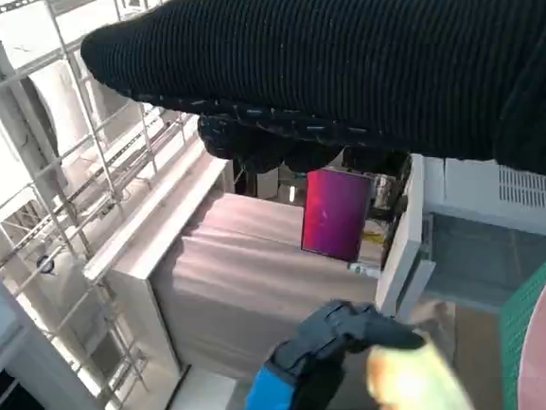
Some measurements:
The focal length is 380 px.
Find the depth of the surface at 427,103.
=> 6.6cm
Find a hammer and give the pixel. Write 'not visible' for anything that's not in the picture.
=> not visible
